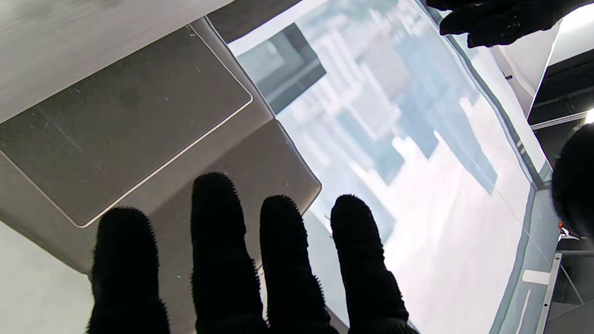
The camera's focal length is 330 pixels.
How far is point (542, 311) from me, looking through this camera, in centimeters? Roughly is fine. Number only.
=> 97
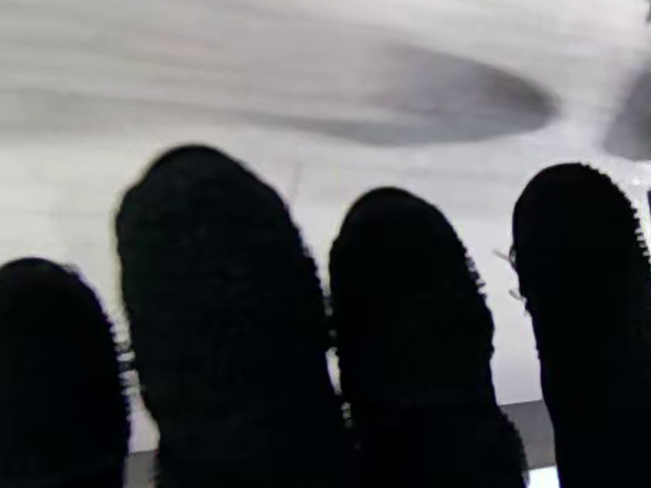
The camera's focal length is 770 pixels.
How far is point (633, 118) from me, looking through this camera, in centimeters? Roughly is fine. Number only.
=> 11
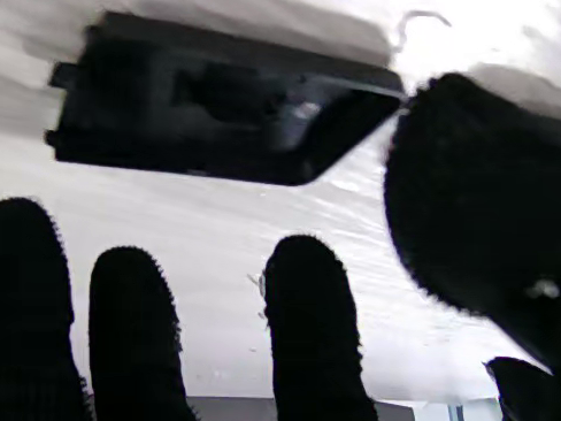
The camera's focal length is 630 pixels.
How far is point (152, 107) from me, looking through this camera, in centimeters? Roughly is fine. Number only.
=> 11
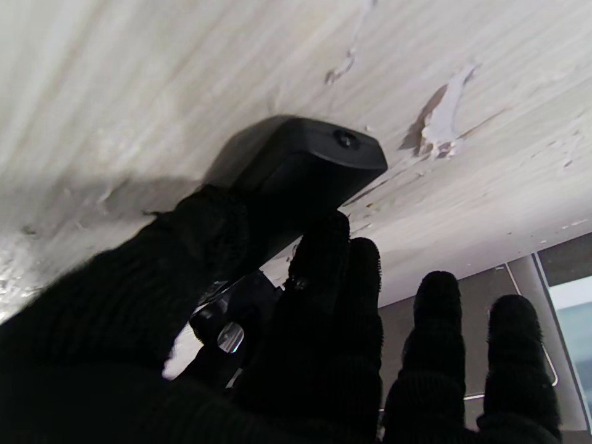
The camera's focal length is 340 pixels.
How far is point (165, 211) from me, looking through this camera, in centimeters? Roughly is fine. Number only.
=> 11
